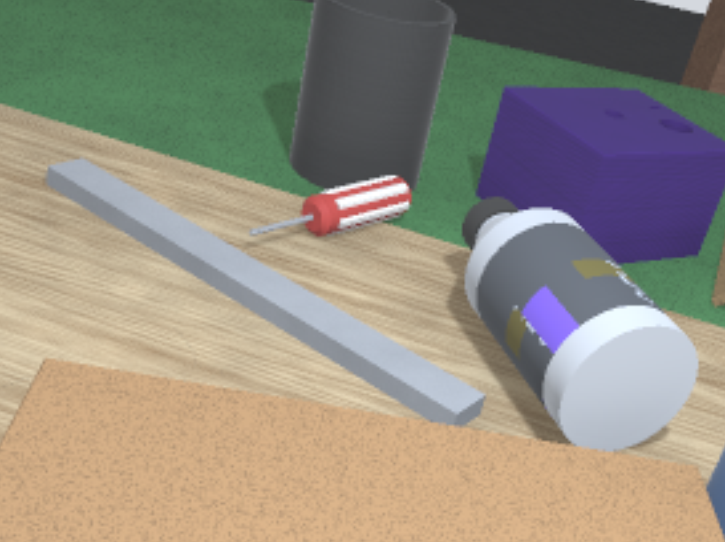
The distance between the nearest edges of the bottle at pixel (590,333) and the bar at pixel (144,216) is 2 centimetres.
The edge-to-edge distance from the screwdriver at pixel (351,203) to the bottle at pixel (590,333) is 6 centimetres.
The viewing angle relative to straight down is 62 degrees.
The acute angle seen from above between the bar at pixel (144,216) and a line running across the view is 39 degrees.
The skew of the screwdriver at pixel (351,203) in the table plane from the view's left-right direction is 45 degrees.
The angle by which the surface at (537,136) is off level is 90 degrees.
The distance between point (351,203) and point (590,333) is 18 centimetres.
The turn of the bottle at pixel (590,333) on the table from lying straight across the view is 72 degrees.
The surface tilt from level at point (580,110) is 0 degrees.
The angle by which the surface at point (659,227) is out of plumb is 0 degrees.
